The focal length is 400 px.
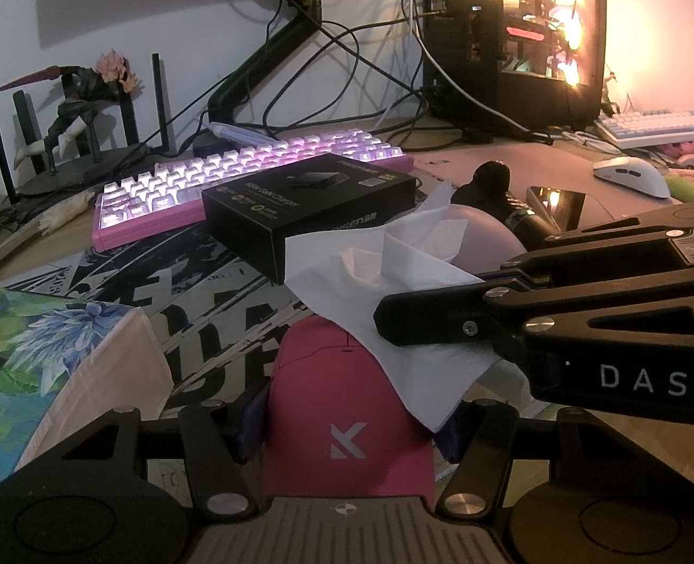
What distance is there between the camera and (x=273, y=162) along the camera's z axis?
376mm

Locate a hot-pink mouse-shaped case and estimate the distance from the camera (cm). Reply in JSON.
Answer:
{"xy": [343, 408], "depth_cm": 12.0}

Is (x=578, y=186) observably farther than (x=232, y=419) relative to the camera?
Yes

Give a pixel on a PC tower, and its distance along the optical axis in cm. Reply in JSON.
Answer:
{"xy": [514, 23], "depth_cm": 54.1}

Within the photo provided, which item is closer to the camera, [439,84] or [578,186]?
[578,186]

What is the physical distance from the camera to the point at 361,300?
14.5 cm

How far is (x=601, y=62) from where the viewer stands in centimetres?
61.9

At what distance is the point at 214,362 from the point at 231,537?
0.145m

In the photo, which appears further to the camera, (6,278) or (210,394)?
(6,278)

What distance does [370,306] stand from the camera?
14.3 cm

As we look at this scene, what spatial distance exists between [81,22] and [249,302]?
1.836 ft

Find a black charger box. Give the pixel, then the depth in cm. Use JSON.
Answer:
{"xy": [305, 204], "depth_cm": 25.5}

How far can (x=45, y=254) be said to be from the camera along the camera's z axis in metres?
0.297

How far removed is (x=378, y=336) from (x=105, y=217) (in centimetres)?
27.6

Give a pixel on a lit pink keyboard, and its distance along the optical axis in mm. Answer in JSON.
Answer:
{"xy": [213, 172], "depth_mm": 360}

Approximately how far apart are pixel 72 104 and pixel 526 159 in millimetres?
633

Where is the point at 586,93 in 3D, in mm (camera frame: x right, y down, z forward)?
(494, -393, 646)

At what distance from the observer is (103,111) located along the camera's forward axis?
498 millimetres

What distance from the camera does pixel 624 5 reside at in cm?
62.4

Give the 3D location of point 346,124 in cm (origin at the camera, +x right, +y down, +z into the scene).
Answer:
(0.0, -27.2, 65.0)

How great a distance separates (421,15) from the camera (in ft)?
1.919

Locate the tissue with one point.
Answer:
(381, 290)
